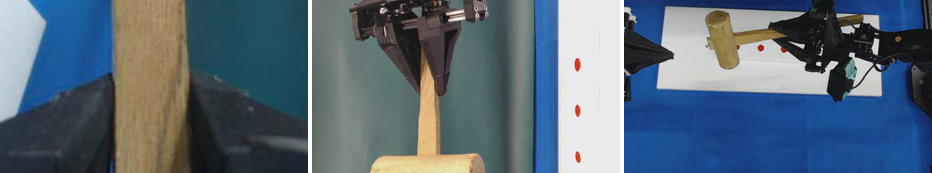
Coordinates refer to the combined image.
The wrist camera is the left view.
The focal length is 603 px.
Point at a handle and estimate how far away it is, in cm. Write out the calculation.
Position in the image: (148, 13)
Opposite edges: (113, 75), (188, 73)
Apparent size = sqrt((188 - 113)^2 + (75 - 73)^2) = 75 px
Actual size ≈ 1.8 cm
Depth = focal length * actual size / apparent size = 603 * 1.8 / 75 = 14.5 cm
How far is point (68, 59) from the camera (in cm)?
57.7
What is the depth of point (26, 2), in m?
0.545
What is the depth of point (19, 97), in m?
0.493
